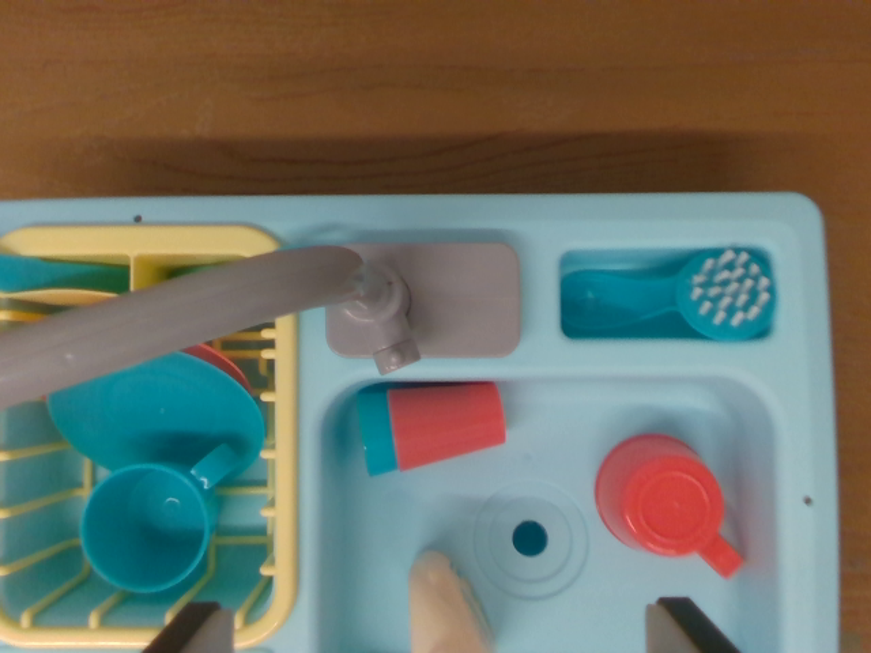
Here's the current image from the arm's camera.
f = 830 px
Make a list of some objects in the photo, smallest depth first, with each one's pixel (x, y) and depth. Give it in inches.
gray faucet: [85, 343]; 7.7 in
blue scrub brush: [724, 294]; 14.2 in
red plate: [206, 353]; 14.3 in
red mug: [653, 493]; 15.0 in
yellow dish rack: [51, 596]; 15.4 in
blue plate: [176, 407]; 15.6 in
blue mug: [147, 527]; 16.6 in
blue toy sink: [517, 518]; 16.8 in

